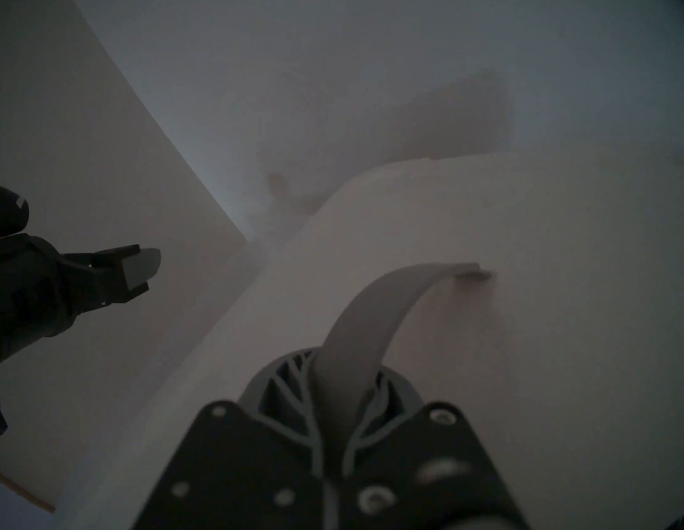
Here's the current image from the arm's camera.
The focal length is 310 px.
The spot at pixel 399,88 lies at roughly 0.34 m from the camera.
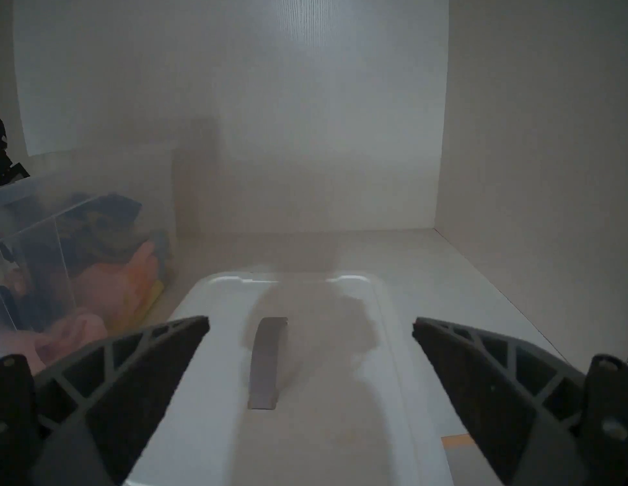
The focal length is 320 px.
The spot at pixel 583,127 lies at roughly 0.28 m from the camera.
